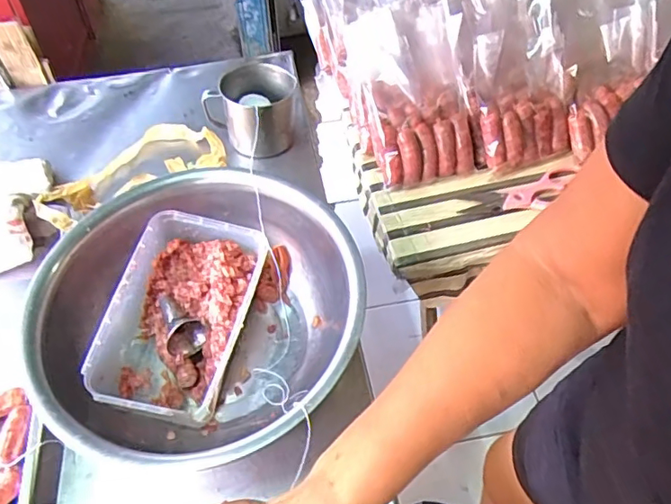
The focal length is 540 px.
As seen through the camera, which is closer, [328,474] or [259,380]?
[328,474]

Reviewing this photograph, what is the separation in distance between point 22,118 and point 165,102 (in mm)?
250

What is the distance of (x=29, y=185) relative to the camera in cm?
83.2

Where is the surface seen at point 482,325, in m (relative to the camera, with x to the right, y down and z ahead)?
(0.100, 0.050, 0.367)

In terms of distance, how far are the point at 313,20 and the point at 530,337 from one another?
85.1cm

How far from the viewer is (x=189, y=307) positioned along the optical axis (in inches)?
26.88

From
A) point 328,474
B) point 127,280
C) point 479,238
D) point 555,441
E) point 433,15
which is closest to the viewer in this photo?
point 328,474

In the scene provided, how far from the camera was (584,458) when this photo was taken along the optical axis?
0.404m

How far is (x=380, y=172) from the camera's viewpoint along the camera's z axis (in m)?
0.779

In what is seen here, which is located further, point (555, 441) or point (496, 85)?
point (496, 85)

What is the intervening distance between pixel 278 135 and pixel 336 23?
0.647 feet

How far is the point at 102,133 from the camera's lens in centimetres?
95.8

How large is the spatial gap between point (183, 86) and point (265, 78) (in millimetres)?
222

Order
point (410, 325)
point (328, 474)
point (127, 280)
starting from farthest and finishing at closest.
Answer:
1. point (410, 325)
2. point (127, 280)
3. point (328, 474)

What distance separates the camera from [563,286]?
0.361 metres

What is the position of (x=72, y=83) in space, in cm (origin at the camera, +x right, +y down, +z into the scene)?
(-50.3, -32.2, 103.1)

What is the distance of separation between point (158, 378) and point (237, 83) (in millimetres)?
488

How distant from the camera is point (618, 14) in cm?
76.3

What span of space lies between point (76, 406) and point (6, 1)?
1.392m

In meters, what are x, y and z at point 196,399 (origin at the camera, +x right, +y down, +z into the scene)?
(-0.168, 0.178, 0.653)

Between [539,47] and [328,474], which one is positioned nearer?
[328,474]

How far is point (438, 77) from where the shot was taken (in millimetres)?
781

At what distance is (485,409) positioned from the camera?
36.7 cm
